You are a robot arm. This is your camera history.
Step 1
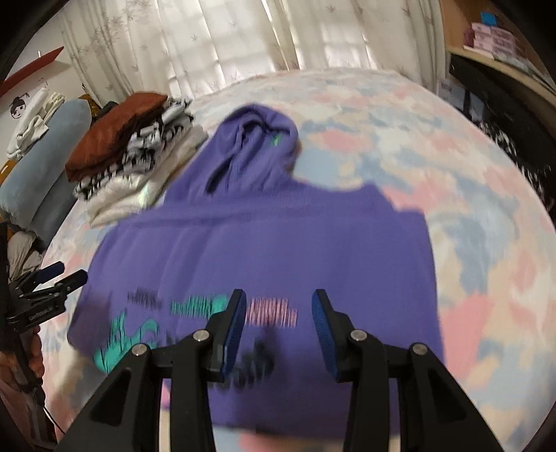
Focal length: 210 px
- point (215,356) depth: 68 mm
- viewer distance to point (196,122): 605 mm
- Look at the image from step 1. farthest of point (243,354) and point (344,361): Point (243,354)
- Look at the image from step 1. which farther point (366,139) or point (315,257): Point (366,139)
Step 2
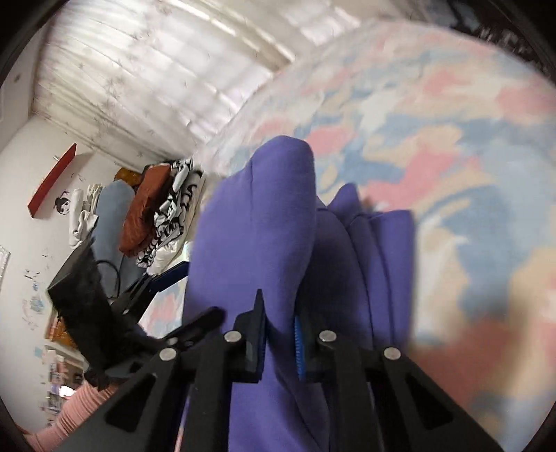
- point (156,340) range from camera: 139 mm
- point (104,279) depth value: 741 mm
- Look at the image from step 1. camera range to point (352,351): 72 mm
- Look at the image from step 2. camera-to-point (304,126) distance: 406 mm
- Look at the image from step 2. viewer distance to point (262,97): 797 mm
